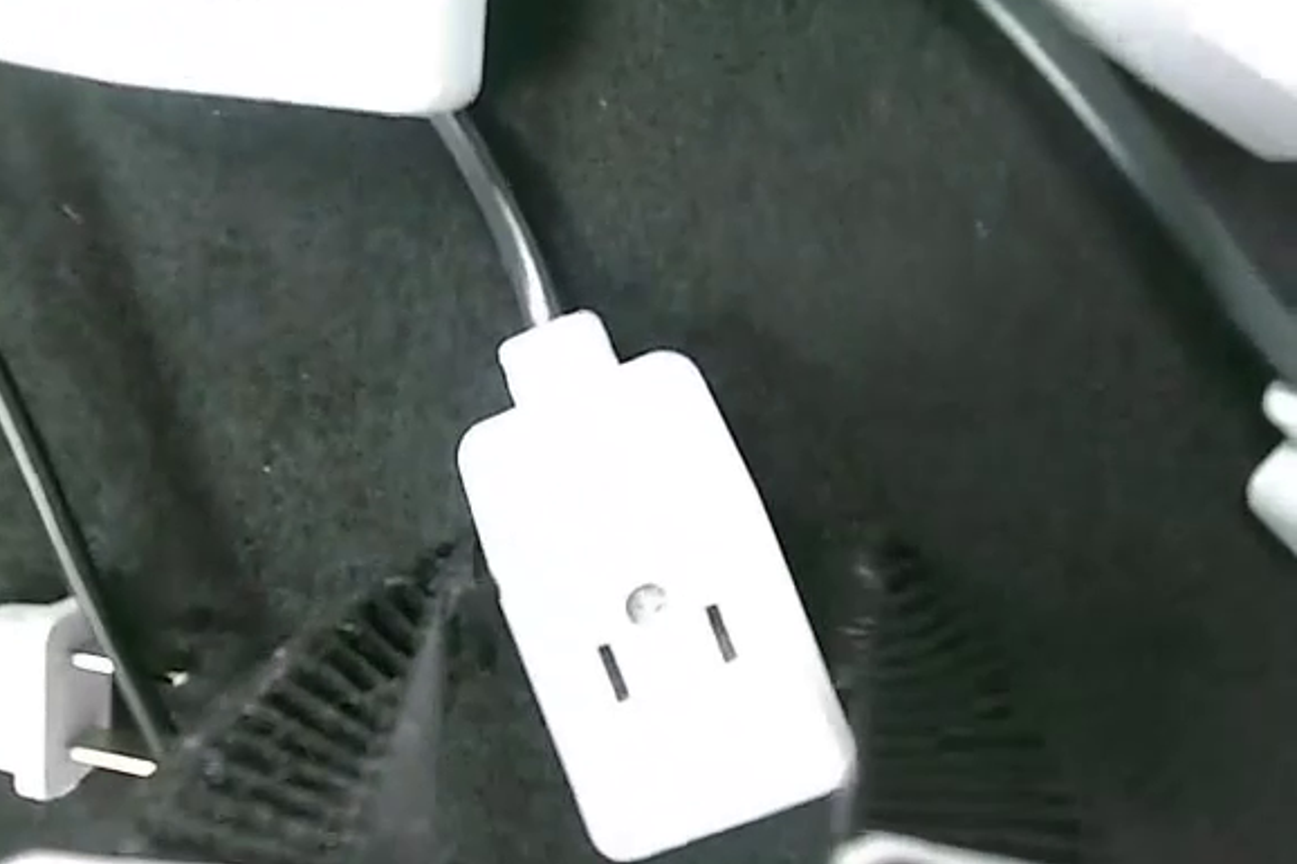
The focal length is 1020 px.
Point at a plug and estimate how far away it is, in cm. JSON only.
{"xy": [656, 618], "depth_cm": 10.6}
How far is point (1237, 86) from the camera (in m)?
0.100
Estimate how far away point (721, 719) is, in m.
0.104
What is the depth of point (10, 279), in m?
0.122
